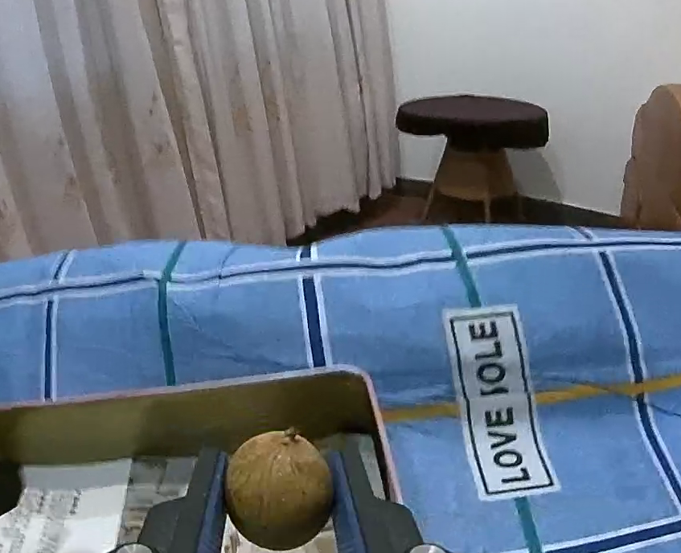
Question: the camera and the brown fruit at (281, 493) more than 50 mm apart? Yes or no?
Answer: yes

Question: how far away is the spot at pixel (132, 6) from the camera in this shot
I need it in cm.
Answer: Roughly 105.5 cm from the viewpoint.

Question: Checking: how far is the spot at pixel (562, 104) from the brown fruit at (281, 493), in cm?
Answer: Just about 236.3 cm.

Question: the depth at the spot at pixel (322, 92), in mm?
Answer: Its depth is about 1888 mm.

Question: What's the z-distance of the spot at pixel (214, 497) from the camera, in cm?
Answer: It's about 9.2 cm away.

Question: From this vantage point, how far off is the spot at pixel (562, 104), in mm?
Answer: The spot at pixel (562, 104) sits about 2034 mm away.

